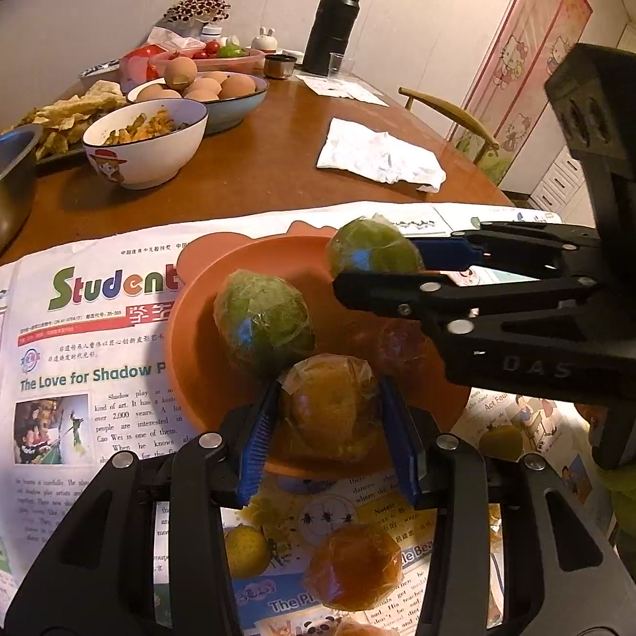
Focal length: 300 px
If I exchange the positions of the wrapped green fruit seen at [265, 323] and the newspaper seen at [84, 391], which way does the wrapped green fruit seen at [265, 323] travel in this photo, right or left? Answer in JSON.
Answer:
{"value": "left"}
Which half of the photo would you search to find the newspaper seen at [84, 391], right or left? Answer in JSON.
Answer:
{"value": "left"}
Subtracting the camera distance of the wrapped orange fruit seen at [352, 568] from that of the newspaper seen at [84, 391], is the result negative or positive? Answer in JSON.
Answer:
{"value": "positive"}
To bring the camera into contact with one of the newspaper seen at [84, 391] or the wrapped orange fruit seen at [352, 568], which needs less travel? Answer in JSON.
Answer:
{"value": "the wrapped orange fruit"}
